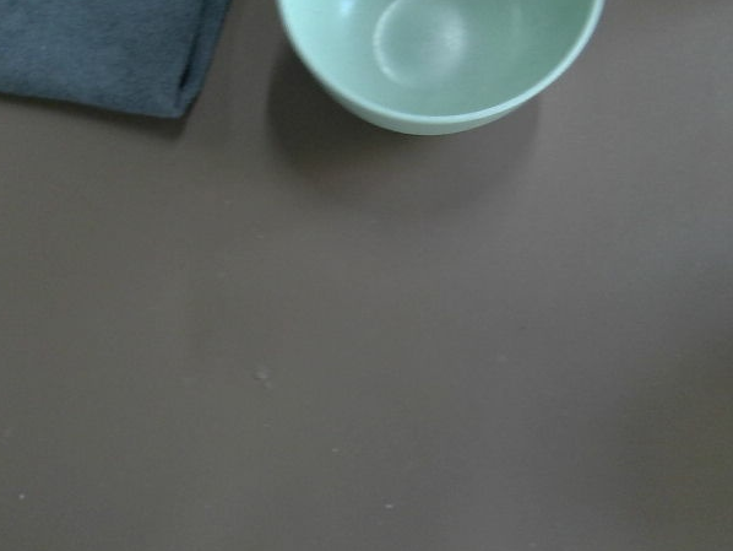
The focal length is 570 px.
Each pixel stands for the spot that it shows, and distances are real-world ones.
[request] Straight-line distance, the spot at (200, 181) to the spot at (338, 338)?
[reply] 10.4 centimetres
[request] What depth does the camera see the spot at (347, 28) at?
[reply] 27.3 centimetres
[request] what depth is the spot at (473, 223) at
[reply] 27.2 centimetres
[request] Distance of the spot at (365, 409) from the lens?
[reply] 26.1 centimetres
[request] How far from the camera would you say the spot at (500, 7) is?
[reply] 27.8 centimetres
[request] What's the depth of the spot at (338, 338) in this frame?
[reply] 26.6 centimetres
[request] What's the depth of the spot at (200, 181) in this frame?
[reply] 28.0 centimetres
